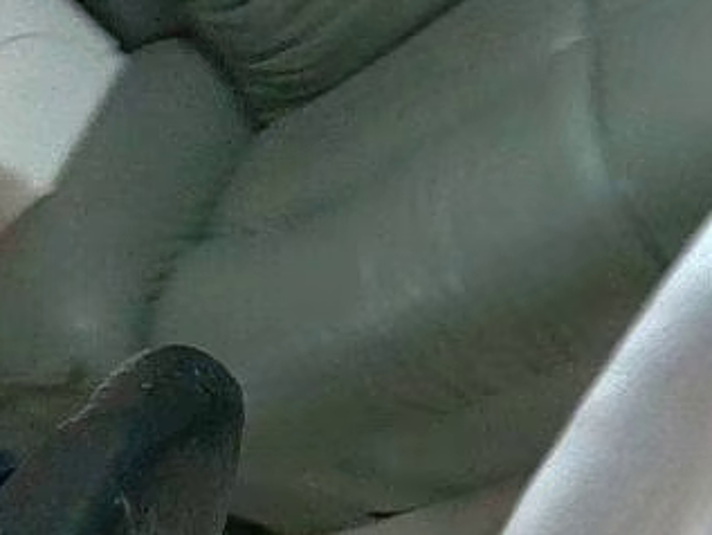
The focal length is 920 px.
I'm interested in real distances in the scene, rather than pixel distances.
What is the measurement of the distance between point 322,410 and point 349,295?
129 mm

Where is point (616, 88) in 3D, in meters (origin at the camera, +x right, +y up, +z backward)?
(0.218, 0.149, -0.755)

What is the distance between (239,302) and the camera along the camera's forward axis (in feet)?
3.034

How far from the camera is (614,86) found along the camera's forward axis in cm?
75.8

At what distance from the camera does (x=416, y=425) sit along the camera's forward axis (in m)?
0.917

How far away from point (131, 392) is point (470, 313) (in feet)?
2.390

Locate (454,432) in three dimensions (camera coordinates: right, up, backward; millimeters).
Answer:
(102, -171, -925)

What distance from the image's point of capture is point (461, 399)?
2.892 ft

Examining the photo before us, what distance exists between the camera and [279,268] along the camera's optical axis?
917mm

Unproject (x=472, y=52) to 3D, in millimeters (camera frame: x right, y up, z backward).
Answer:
(124, 224, -972)

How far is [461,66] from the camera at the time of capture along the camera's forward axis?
3.168 feet

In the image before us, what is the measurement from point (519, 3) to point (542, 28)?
0.082 meters

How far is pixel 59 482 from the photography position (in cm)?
7.1

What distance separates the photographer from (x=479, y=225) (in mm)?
783

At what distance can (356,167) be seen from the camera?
0.972 m

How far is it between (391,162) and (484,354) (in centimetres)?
22.5
